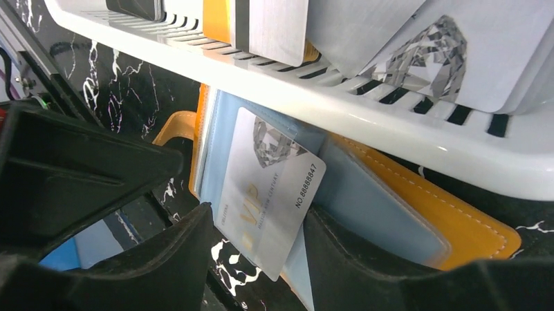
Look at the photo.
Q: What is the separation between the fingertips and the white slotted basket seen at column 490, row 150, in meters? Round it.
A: roughly 0.10 m
